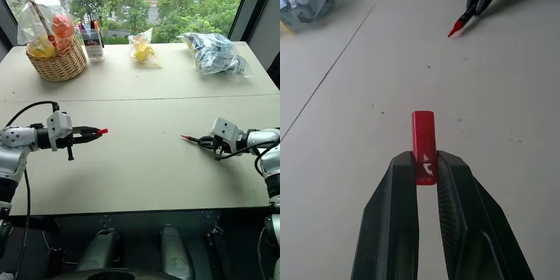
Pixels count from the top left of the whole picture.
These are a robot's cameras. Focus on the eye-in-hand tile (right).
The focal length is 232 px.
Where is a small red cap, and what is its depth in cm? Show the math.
Position in the image: (424, 145)
Endpoints: (423, 110), (425, 185)
Span in pixels = √((425 − 423)² + (185 − 110)²) = 75 px
Actual span ≈ 3.4 cm
Depth = focal length × actual span / span in pixels = 232 × 3.4 / 75 = 10.5 cm
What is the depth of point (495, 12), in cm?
29.0
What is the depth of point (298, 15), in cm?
40.6
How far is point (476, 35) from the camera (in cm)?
27.0
